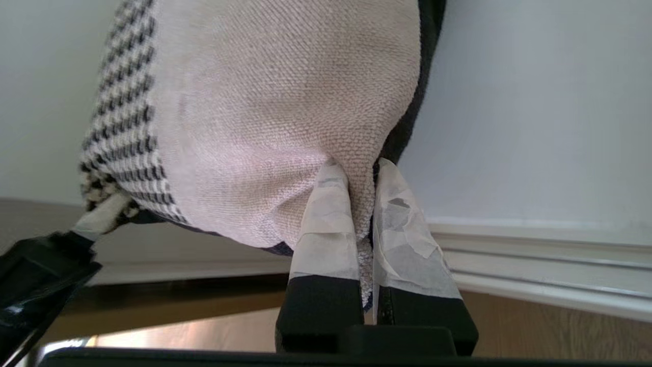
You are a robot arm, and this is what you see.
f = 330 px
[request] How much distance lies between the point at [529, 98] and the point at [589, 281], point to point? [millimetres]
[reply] Estimated: 316 mm.
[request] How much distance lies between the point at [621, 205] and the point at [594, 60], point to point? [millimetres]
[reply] Estimated: 237 mm.
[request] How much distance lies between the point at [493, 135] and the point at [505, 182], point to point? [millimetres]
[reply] Estimated: 93 mm.
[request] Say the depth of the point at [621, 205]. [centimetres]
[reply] 48 cm or so.
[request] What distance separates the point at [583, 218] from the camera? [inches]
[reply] About 20 in.
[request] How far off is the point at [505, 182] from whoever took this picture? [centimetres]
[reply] Estimated at 59 cm.
